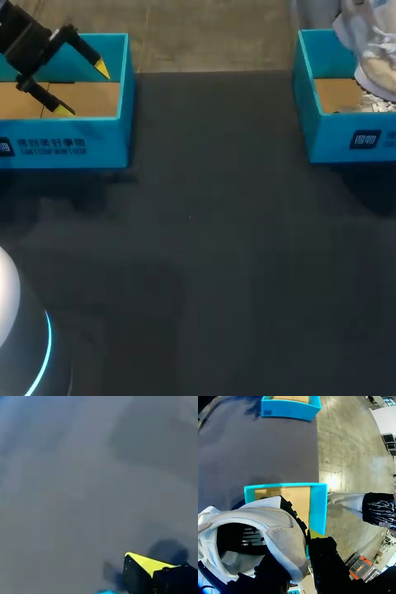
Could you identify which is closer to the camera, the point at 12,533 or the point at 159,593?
the point at 159,593

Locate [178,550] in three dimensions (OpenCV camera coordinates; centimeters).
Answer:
(13.8, 9.3, 30.9)

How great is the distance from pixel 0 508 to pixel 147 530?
15.21 inches

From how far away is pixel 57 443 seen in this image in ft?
1.608

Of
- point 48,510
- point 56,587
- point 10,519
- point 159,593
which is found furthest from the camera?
point 10,519

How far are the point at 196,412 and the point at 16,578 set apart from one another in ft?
1.780

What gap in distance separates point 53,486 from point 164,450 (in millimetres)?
257

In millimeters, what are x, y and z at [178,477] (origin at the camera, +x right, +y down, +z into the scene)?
(149, -29, 347)

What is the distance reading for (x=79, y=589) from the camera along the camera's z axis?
0.348 meters

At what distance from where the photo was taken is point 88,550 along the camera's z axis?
0.369 metres

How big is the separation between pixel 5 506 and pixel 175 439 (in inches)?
17.64

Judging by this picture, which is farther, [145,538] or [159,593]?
[145,538]

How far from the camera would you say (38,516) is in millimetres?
439

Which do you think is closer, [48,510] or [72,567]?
[72,567]

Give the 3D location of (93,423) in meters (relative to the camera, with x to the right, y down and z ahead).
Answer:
(-0.008, -0.171, 0.463)

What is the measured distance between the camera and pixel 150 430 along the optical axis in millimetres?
398

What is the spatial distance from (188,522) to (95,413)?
0.333m

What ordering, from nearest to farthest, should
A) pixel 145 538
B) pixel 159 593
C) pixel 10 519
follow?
pixel 159 593 → pixel 145 538 → pixel 10 519

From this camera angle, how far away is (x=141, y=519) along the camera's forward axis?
35.1 cm

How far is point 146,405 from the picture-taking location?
0.419 metres

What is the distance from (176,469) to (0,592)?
18.90 inches

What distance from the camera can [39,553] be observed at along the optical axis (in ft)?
1.332

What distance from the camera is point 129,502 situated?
370 mm
